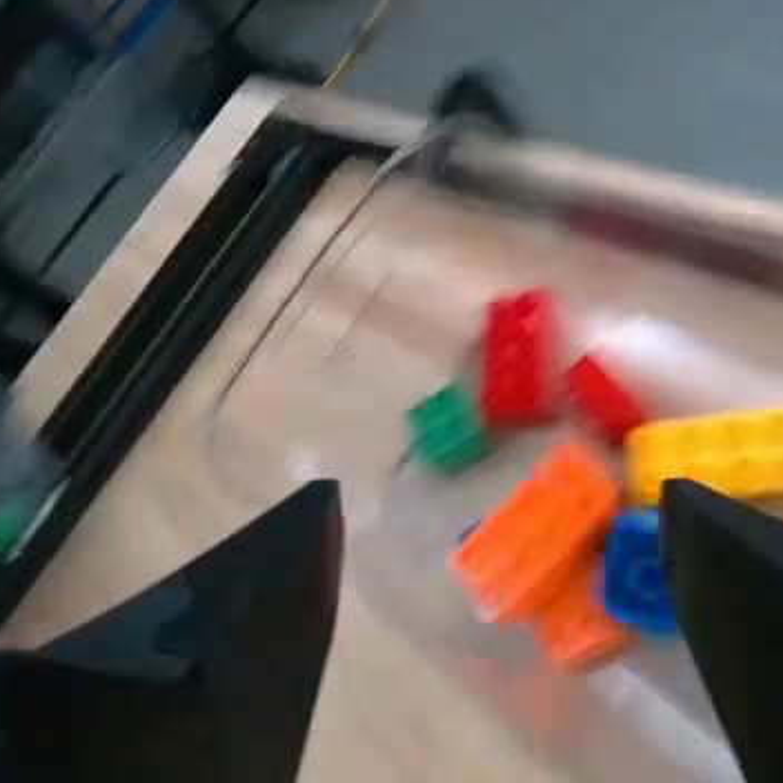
Prompt: I need the small blue block located at (637, 583) at the green cube located at (450, 430). Do I move it left or right in the picture?
Response: left

Prompt: quick one: in the image, would the small blue block located at (637, 583) go down or up to get to the green cube located at (450, 430)?
Response: up

